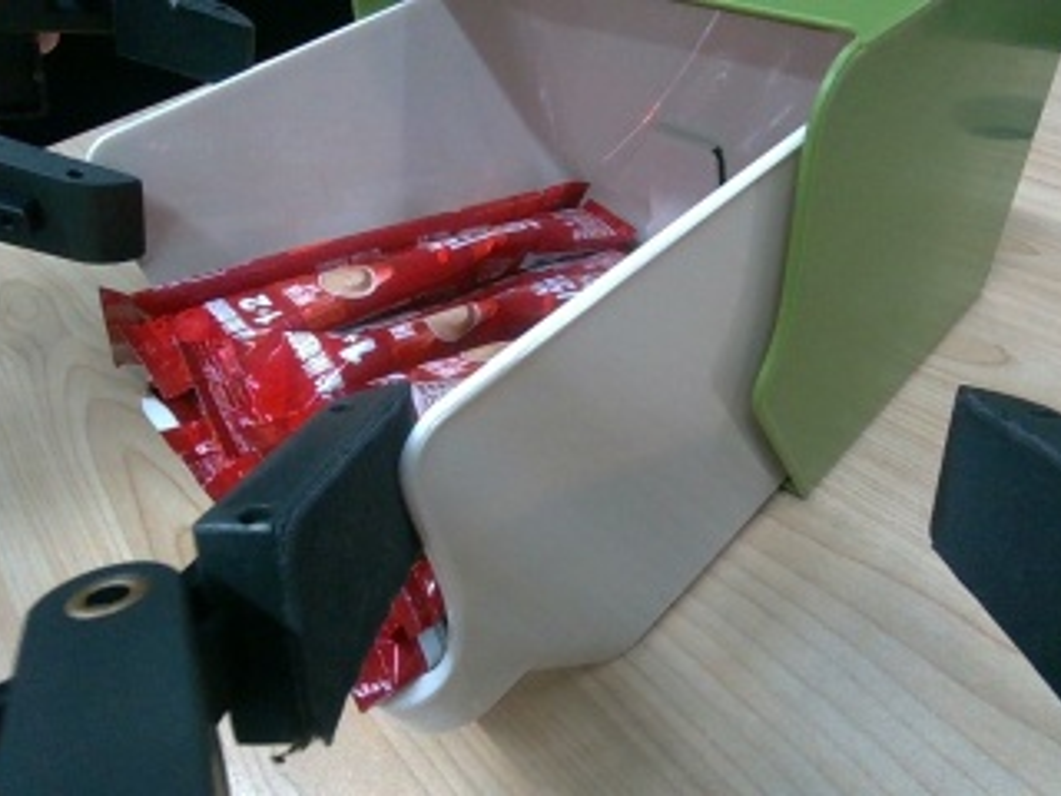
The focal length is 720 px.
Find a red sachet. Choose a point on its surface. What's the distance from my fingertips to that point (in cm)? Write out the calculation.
Where the fingertips would meet: at (662, 439), depth ≈ 11.2 cm
Red sachet: at (339, 296), depth ≈ 17.9 cm
Ahead = object depth - fingertip depth = 17.9 - 11.2 = 6.7 cm
Right of the fingertips ≈ -7.5 cm
Down from the fingertips ≈ -3.2 cm
Straight-line distance = √(ahead² + right² + down²) = √(6.7² + (-7.5)² + (-3.2)²) = 10.6 cm
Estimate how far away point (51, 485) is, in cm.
24.5
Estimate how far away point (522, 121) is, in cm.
22.6
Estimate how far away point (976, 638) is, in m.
0.175
